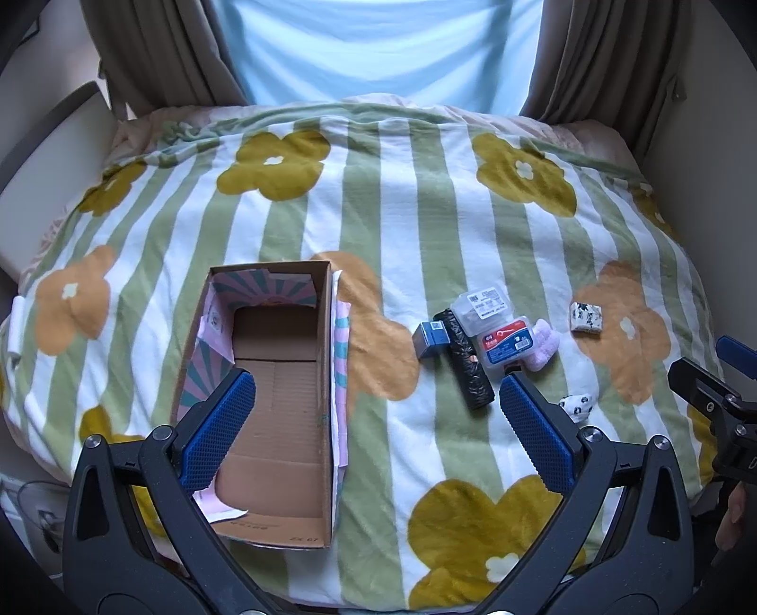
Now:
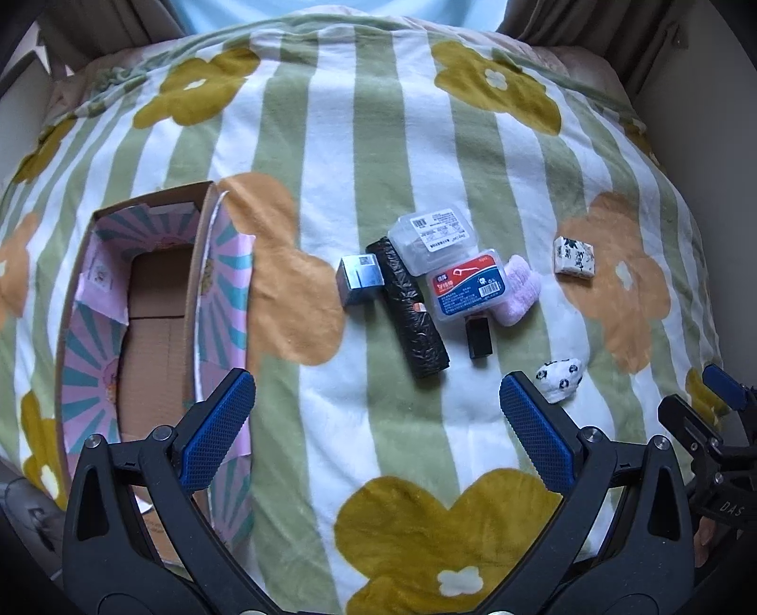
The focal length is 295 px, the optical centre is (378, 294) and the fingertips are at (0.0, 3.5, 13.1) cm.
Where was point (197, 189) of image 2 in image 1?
[315, 266]
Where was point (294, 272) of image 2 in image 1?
[381, 332]
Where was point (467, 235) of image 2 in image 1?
[506, 306]
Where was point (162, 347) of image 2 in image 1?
[267, 384]
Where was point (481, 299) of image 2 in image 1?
[516, 352]
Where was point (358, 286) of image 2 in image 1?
[433, 344]
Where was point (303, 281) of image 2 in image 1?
[388, 339]
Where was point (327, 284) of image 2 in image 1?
[406, 342]
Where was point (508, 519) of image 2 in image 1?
[540, 513]
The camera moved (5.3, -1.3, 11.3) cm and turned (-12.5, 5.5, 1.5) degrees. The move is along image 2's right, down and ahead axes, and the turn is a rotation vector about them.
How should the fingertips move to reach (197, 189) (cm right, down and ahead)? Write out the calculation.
Match in image 1: (315, 266)
Lens distortion: too large to triangulate
Depth by eye: about 22.3 cm
Right of the camera: about -16.8 cm
Down from the camera: about -9.8 cm
From the fingertips = (right, down, depth) - fingertips = (-16.8, -9.8, 22.3) - (0.0, 3.5, 13.1) = (-16.8, -13.3, 9.2) cm
Between the fingers? no
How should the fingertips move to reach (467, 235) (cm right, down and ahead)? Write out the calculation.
Match in image 1: (506, 306)
Lens distortion: small
Corrected for the turn = (506, 306) rotated by (12.5, -5.5, -1.5) degrees = (475, 239)
Disparity in x = 475 - 467 = 8 px, too small to triangulate
Depth by eye: about 30.1 cm
Right of the camera: about 9.6 cm
Down from the camera: about -6.3 cm
From the fingertips = (right, down, depth) - fingertips = (9.6, -6.3, 30.1) - (0.0, 3.5, 13.1) = (9.6, -9.8, 17.0) cm
Between the fingers? no
